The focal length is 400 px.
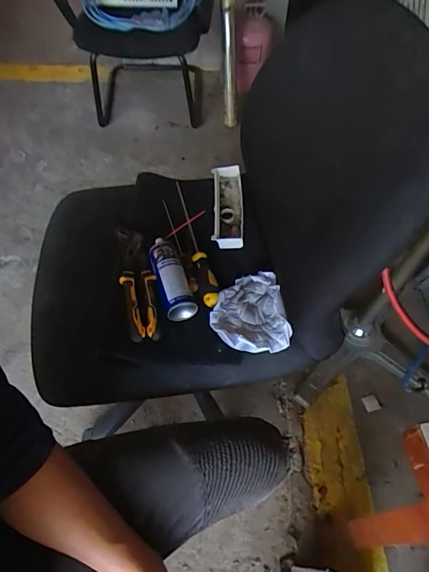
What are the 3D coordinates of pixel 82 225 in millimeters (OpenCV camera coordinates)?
(-268, -124, 811)

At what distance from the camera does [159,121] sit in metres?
1.791

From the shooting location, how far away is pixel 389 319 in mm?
1266

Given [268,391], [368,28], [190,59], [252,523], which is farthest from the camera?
[190,59]

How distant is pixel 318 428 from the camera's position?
110.3 cm

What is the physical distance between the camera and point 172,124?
5.855 ft

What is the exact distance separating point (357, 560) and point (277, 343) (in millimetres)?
639

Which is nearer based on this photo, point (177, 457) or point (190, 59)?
point (177, 457)

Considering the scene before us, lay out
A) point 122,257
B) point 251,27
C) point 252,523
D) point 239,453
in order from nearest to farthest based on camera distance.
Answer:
point 239,453, point 122,257, point 252,523, point 251,27

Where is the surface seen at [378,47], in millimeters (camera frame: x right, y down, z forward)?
(205, -299, 499)

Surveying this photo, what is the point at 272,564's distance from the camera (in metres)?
0.931

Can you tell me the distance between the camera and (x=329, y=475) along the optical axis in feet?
3.396

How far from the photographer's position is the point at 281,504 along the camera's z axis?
3.294ft

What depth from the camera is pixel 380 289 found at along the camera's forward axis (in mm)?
1083

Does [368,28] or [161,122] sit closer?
[368,28]

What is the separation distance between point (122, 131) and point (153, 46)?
460 mm

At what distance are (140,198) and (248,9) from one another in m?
1.277

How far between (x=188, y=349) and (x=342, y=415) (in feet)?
2.208

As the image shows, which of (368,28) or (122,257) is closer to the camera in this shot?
(368,28)

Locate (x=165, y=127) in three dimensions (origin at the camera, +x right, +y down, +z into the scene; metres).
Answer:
(-0.219, -0.717, 1.794)

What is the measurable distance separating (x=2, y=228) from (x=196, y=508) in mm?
1309

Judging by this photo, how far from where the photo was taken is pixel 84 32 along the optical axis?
1.434 metres

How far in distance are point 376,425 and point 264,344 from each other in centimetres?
66.6
